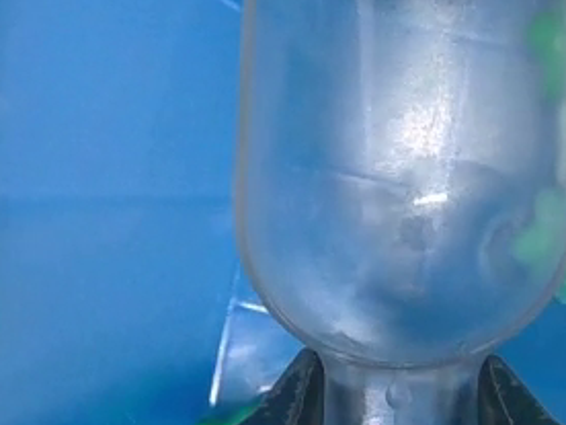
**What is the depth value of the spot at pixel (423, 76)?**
Approximately 13.6 cm.

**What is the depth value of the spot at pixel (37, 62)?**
Approximately 10.3 cm.

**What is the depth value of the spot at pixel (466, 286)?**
Approximately 12.4 cm.

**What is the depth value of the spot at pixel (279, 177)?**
Approximately 13.5 cm.

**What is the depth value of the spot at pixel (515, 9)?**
Approximately 13.6 cm.

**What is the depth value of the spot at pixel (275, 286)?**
Approximately 12.8 cm.

